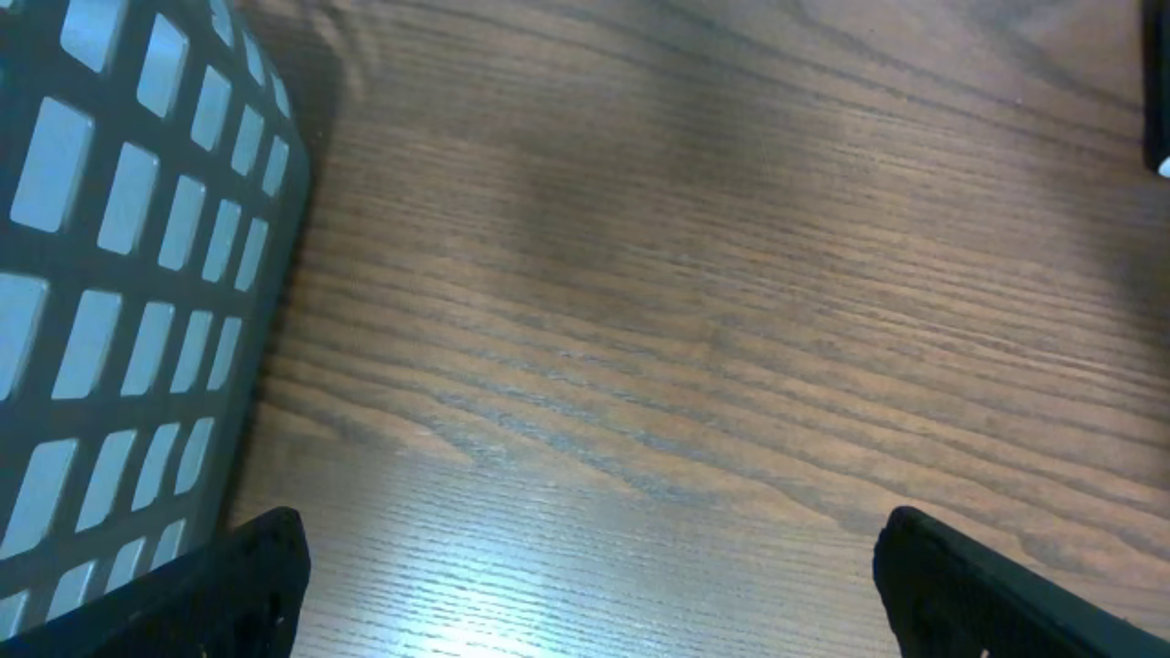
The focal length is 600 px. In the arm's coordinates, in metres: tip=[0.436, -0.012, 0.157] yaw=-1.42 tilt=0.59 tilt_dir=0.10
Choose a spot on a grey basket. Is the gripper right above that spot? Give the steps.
Grey basket: at (156, 161)
Spot straight below the gripper: (574, 458)
Gap right in the image ≈ -0.108 m
Gap up in the image ≈ 0.082 m
Image right, in the arm's axes = (cos(yaw), sin(yaw)) = (cos(-1.42), sin(-1.42)) = (0.150, -0.989)
Image up, in the arm's axes = (-sin(yaw), cos(yaw)) = (0.989, 0.150)
Move = gap right × image right + gap up × image up = -0.108 × (0.150, -0.989) + 0.082 × (0.989, 0.150) = (0.065, 0.119) m
Target = tip + move = (0.436, -0.012) + (0.065, 0.119) = (0.501, 0.107) m
Distance to move = √(0.065² + 0.119²) = 0.136 m
Lined up (within 0.02 m)? 0.136 ≥ 0.02, so no
